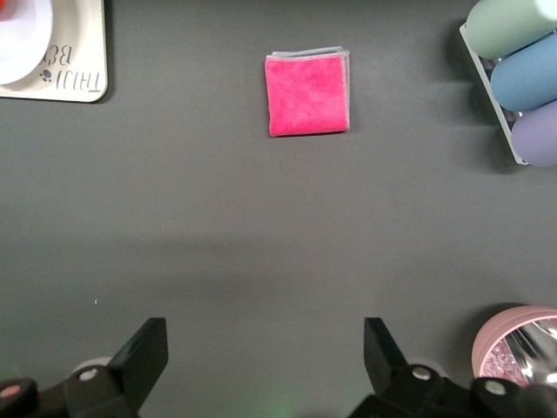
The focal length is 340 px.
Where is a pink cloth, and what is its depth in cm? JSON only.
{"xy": [308, 82], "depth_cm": 49.7}
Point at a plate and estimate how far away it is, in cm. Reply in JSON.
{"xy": [26, 19], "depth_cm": 53.0}
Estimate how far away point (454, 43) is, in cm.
48.4
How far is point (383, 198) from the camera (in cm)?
53.8
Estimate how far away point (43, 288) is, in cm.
62.6
